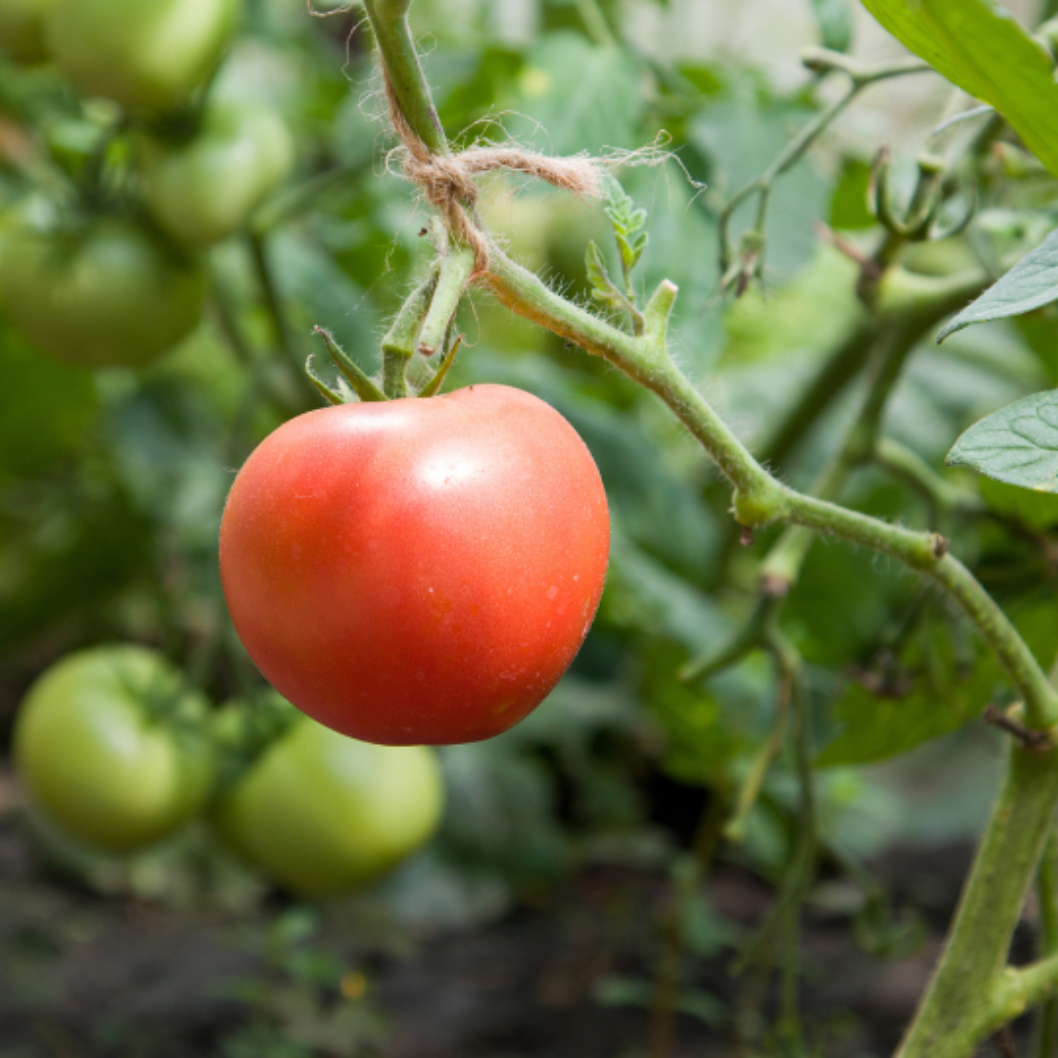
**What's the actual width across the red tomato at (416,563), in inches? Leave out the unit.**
2.5

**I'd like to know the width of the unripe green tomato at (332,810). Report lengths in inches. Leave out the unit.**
2.1

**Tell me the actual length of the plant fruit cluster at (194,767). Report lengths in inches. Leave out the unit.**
5.3

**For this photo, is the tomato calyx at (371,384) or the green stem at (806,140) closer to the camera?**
tomato calyx

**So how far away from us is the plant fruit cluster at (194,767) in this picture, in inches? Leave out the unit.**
21.0

